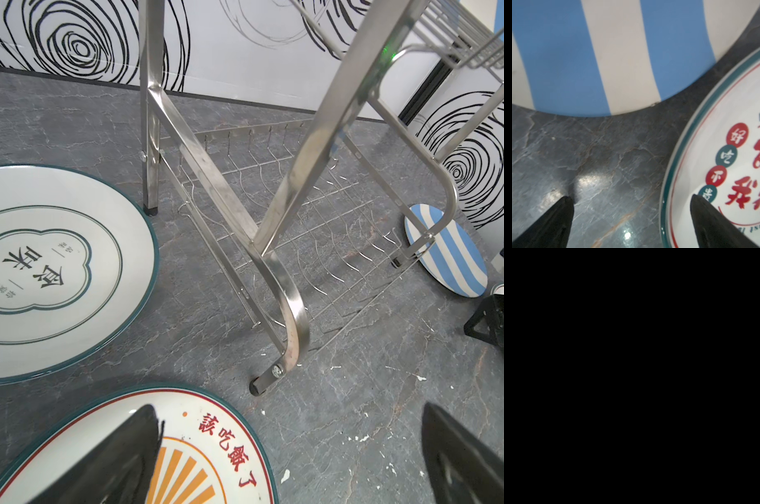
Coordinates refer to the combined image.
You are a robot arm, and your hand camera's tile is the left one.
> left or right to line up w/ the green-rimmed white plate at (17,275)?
Easy: left.
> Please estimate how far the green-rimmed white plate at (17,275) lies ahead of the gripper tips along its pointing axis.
16 centimetres in the pointing direction.
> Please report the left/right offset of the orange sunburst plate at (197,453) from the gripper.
8 centimetres to the left or so.
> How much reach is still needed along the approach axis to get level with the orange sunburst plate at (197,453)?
It's 8 centimetres.
